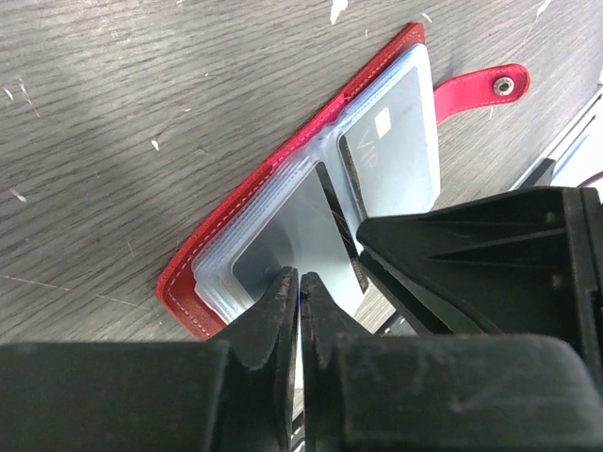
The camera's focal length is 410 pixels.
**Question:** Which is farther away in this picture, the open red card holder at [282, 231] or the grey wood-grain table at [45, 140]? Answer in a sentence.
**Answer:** The open red card holder is deeper.

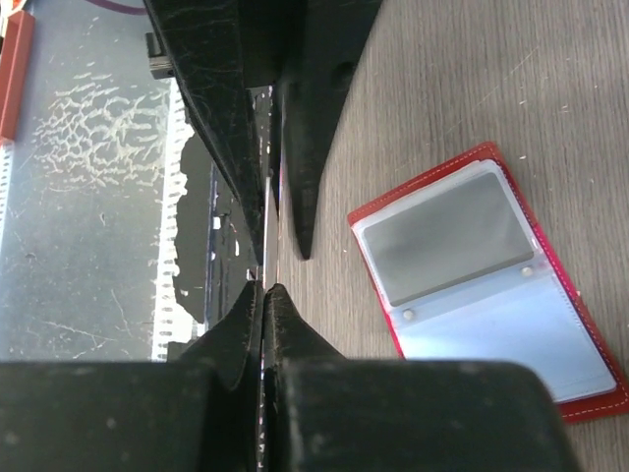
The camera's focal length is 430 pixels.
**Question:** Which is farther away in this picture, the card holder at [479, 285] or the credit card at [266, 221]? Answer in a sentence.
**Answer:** The card holder is deeper.

